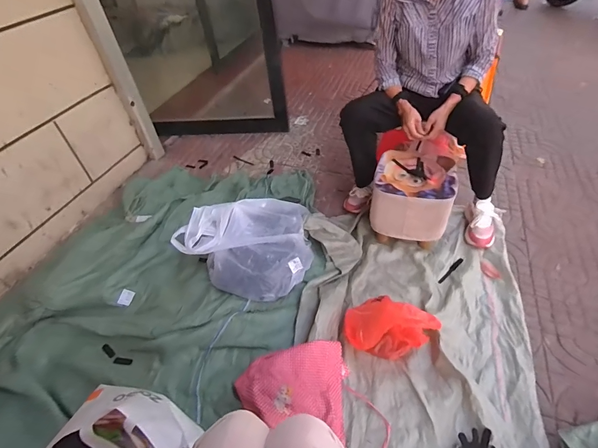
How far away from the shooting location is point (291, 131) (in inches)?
69.42

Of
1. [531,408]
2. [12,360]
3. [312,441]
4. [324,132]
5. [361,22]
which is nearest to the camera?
[312,441]

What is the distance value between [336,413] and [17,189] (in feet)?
3.841

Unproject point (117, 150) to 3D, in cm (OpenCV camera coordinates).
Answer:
(-76.0, -30.9, 144.4)

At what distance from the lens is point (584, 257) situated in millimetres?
1118

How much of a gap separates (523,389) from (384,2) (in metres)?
1.186

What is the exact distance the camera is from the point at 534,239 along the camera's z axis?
1185 mm

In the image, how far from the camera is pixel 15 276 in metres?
1.093

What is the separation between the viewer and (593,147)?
1525 mm

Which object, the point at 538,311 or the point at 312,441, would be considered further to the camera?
the point at 538,311

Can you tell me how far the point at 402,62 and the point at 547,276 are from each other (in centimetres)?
84.3

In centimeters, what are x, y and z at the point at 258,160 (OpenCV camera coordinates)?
(-19.1, -29.9, 162.6)

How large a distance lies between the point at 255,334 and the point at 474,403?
1.908ft

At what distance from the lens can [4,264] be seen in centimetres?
105.6

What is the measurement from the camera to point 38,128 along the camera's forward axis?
1.128 metres

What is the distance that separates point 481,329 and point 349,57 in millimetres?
1994

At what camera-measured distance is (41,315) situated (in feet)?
3.290

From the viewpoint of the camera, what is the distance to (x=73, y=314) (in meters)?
1.025

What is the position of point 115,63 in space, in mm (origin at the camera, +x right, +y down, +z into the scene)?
(-745, -651, 1400)

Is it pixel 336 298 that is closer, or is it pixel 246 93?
pixel 336 298

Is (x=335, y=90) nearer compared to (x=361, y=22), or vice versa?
(x=335, y=90)

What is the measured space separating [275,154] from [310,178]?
11.04 inches

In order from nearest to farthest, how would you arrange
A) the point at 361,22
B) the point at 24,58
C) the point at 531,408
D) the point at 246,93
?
1. the point at 531,408
2. the point at 24,58
3. the point at 246,93
4. the point at 361,22
